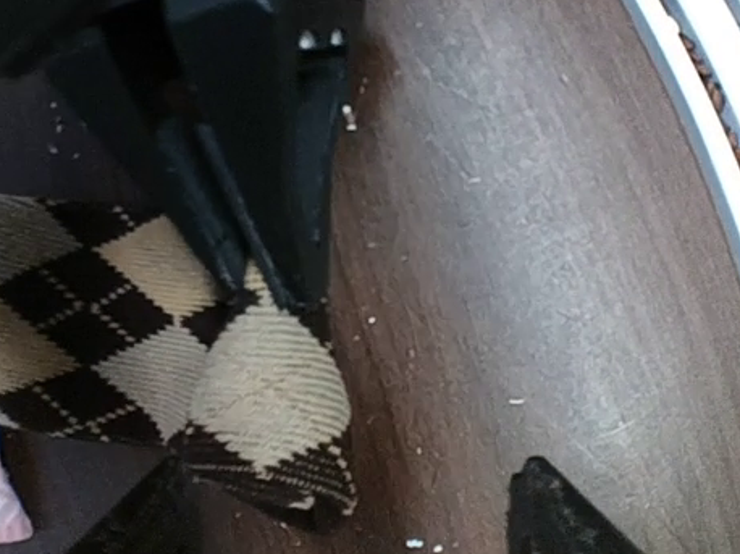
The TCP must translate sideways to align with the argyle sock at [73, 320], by 3.3 inches left.
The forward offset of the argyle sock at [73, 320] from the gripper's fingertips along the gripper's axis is 2.2 inches.
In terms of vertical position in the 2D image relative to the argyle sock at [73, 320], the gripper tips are further down.
